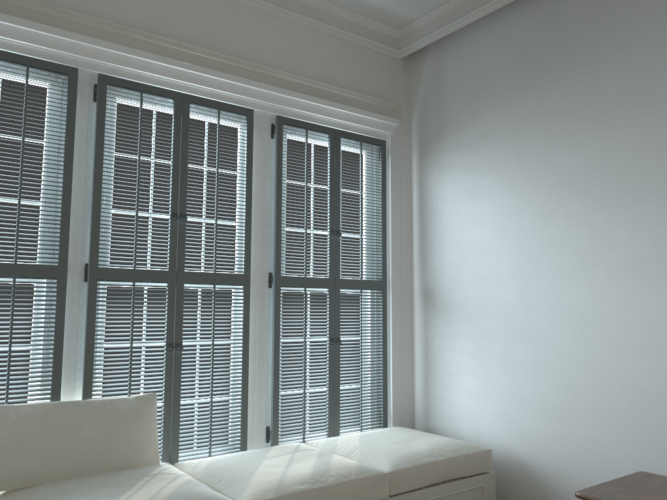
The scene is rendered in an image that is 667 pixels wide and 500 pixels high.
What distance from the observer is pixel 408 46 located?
4.01 meters

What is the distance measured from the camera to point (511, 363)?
330 centimetres

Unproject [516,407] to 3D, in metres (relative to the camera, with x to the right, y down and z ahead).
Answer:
(1.03, 0.89, 3.25)

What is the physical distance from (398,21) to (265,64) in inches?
42.1

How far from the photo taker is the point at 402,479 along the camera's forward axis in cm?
280

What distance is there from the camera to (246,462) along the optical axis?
110 inches

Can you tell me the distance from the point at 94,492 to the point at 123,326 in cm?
79

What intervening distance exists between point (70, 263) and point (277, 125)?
1.41 m

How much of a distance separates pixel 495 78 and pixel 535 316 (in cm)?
146

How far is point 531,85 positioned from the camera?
131 inches

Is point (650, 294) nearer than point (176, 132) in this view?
Yes

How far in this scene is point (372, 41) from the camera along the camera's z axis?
394 cm

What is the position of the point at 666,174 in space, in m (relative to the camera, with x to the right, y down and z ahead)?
(1.55, -0.35, 2.68)

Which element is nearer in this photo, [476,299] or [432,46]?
[476,299]

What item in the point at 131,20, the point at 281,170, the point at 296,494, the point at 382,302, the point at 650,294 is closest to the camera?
the point at 296,494

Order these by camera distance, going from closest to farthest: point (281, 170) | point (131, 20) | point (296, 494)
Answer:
point (296, 494), point (131, 20), point (281, 170)

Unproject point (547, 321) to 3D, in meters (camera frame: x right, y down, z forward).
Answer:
(1.16, 0.39, 3.13)

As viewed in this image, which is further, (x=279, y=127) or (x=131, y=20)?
(x=279, y=127)

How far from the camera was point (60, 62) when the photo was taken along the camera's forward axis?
2.79m

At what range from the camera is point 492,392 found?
3396 millimetres

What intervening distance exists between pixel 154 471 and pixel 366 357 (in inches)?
64.2

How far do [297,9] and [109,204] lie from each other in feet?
5.66

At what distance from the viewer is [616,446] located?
9.14ft
